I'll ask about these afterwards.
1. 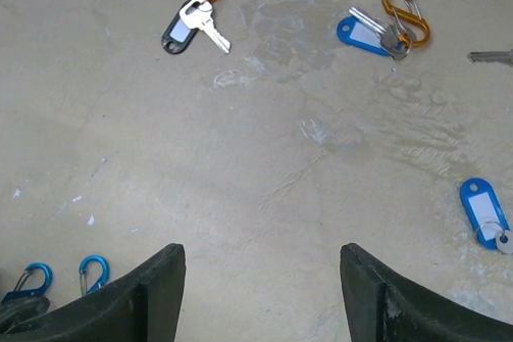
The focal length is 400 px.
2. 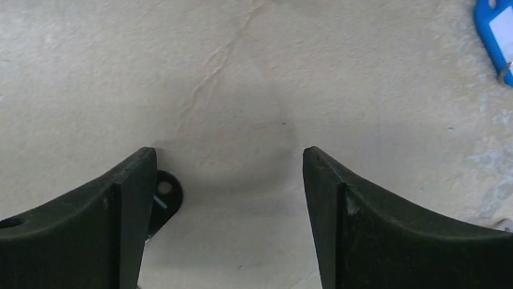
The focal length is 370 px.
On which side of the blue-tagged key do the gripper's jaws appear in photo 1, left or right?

left

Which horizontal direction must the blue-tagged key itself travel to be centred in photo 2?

left

